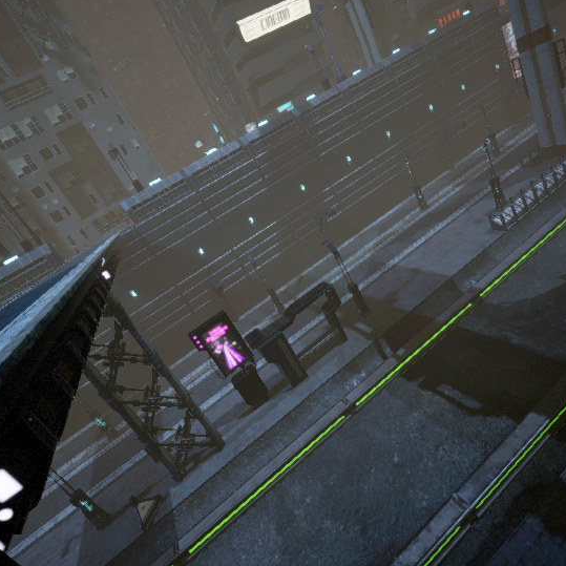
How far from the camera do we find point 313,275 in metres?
32.1

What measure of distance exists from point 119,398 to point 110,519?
6967mm

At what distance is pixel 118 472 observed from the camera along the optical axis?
21.3 metres

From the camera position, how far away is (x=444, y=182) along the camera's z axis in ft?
119

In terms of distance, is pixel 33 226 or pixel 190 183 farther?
pixel 33 226

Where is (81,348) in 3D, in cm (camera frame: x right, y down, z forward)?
(-444, 141, 737)

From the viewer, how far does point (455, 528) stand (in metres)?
11.4

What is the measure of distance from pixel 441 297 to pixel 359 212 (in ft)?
54.8

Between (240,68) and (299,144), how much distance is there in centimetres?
1911

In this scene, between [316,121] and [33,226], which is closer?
[316,121]

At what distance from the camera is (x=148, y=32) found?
5696cm

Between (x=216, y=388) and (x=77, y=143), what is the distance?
117 feet

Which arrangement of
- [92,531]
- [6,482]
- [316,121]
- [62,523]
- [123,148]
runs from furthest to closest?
[123,148] → [316,121] → [62,523] → [92,531] → [6,482]

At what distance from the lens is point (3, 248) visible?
2659 centimetres

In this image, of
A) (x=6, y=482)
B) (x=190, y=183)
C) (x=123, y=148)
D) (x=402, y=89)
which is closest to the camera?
(x=6, y=482)

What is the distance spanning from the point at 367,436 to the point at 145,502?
11.5 metres

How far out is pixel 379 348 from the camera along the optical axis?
20.1 m

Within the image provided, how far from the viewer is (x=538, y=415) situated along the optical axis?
12.9 m

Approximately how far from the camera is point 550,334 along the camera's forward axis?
16321mm

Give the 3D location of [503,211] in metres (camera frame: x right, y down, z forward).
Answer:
(15.51, -5.10, 23.84)

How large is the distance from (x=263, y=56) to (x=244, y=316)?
31.8m

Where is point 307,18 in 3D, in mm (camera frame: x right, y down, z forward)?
(3040, -33529, 40645)

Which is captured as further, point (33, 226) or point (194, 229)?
point (33, 226)
